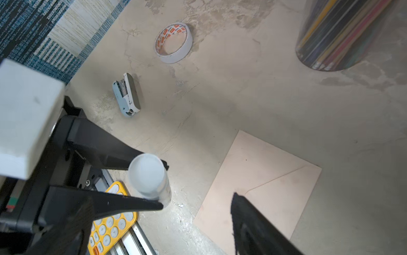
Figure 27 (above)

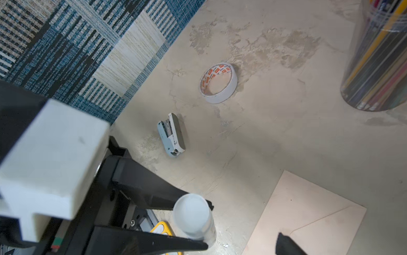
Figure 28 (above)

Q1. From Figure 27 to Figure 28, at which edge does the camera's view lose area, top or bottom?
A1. bottom

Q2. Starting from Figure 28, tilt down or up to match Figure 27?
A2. down

